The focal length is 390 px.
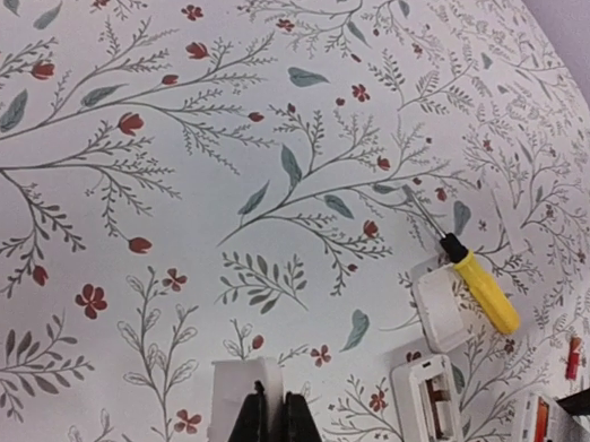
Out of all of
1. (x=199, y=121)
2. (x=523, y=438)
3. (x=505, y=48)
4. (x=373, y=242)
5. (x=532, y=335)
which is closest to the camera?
(x=523, y=438)

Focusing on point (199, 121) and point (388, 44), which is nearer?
point (199, 121)

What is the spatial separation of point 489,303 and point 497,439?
11.2 centimetres

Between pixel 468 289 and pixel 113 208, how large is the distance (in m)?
0.248

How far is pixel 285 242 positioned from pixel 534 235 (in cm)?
25.4

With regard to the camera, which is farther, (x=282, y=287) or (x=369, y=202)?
(x=369, y=202)

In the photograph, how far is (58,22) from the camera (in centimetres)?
20.8

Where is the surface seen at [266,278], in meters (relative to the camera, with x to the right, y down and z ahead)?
(-0.016, 0.032, 0.214)

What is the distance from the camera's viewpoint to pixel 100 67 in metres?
0.212

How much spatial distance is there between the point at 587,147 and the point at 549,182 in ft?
0.568

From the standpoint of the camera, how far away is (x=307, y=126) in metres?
0.256

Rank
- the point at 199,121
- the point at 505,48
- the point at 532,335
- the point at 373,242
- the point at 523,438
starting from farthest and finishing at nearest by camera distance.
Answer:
the point at 505,48
the point at 532,335
the point at 373,242
the point at 199,121
the point at 523,438

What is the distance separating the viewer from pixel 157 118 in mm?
217

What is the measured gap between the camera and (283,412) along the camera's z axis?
3.56 inches

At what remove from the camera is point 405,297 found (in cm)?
24.5

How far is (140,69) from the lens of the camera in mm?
222

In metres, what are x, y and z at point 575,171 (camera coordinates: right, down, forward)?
(0.359, -0.061, 0.401)

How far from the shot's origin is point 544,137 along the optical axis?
387mm

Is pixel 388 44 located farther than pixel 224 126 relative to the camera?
Yes

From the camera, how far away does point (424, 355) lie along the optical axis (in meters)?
0.238

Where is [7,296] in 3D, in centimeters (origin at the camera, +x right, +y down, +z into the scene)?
(-14.6, 4.0, 15.7)

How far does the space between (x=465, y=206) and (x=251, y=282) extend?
187mm

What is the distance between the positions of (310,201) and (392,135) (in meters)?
0.096
